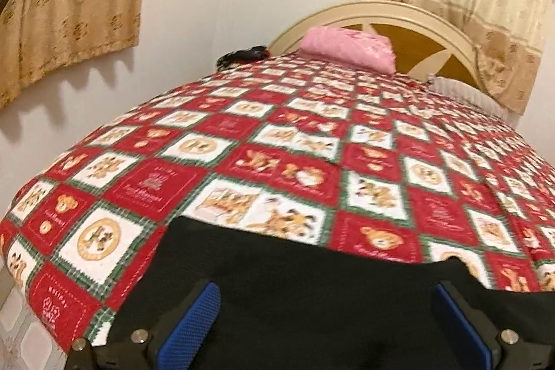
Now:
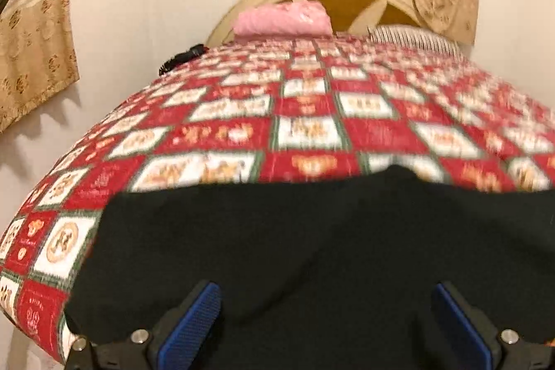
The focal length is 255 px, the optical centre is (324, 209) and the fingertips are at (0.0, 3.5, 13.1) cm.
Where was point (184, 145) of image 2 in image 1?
[249, 173]
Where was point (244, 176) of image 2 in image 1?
[314, 235]
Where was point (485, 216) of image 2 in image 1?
[510, 314]
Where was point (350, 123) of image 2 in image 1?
[414, 195]
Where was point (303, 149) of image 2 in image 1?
[371, 216]
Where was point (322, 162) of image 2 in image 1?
[389, 238]
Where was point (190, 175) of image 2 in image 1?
[257, 215]
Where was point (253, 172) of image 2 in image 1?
[324, 232]
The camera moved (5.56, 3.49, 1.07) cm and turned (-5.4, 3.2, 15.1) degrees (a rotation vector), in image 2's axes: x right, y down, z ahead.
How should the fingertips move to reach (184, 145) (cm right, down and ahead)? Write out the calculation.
Same point in image 1: (249, 173)
Lens distortion: too large to triangulate
Estimated depth ~ 27.2 cm
Right of the camera ~ -17.1 cm
Down from the camera ~ -7.8 cm
From the fingertips = (right, down, depth) - fingertips = (-17.1, -7.8, 27.2) - (0.0, 3.5, 13.1) = (-17.1, -11.3, 14.1) cm
Between the fingers? no
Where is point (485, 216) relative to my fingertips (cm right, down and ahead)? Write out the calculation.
Same point in image 1: (510, 314)
Lens distortion: too large to triangulate
Estimated depth ~ 16.7 cm
Right of the camera ~ 12.4 cm
Down from the camera ~ 0.5 cm
From the fingertips = (right, down, depth) - fingertips = (12.4, 0.5, 16.7) - (0.0, 3.5, 13.1) = (12.4, -3.0, 3.6) cm
Between the fingers? no
